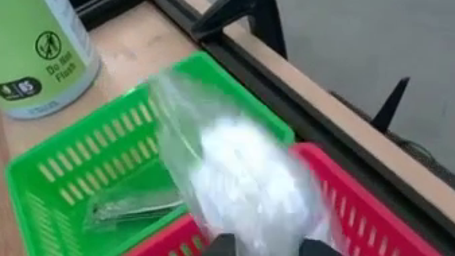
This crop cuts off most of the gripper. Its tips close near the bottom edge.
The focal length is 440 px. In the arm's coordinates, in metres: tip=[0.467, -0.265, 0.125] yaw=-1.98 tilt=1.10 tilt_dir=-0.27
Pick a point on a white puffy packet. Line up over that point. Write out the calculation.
White puffy packet: pixel (244, 209)
Going straight down, the gripper lands at: (265, 250)
Offset right in the image ~ -0.004 m
Offset up in the image ~ 0.008 m
Image right, in the arm's axes = (cos(yaw), sin(yaw)) = (cos(-1.98), sin(-1.98)) = (-0.398, -0.917)
Image up, in the arm's axes = (-sin(yaw), cos(yaw)) = (0.917, -0.398)
Move = offset right * image right + offset up * image up = -0.004 * (-0.398, -0.917) + 0.008 * (0.917, -0.398) = (0.009, 0.000) m
Target = tip + move = (0.467, -0.265) + (0.009, 0.000) = (0.476, -0.265) m
Distance to move = sqrt(0.009**2 + 0.000**2) = 0.009 m
Already lined up (within 0.02 m)? 0.009 < 0.02, so yes
